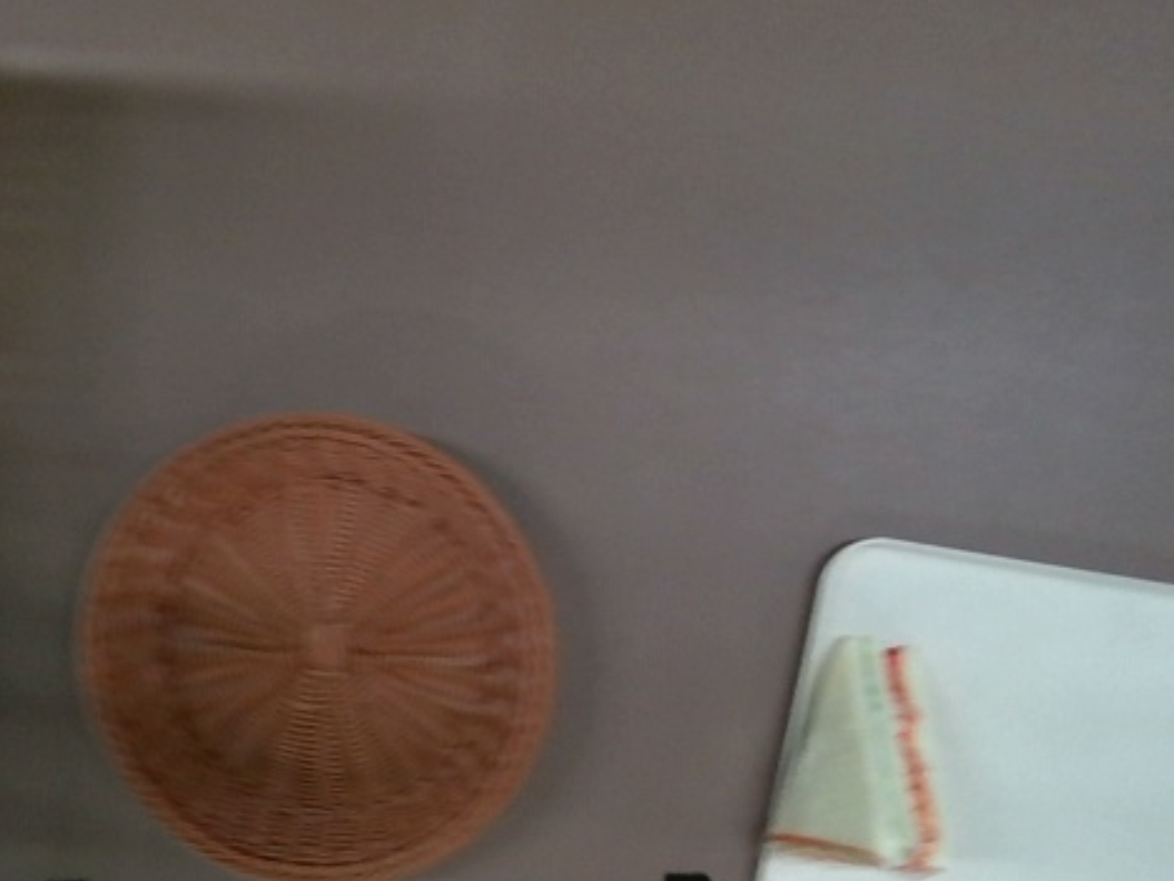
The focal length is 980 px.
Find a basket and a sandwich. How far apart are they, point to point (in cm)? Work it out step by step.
Basket: at (317, 648), depth ≈ 63.3 cm
Sandwich: at (864, 759), depth ≈ 61.5 cm
Offset in the image plane ≈ 35.6 cm
Depth offset = 63.3 - 61.5 = 1.8 cm
Total distance = √(offset in the image plane² + depth offset²) = √(35.6² + 1.8²) = 35.6 cm
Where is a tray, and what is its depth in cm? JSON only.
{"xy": [1125, 759], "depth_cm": 61.4}
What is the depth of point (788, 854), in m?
0.639
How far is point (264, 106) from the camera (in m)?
0.612
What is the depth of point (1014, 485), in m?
0.602
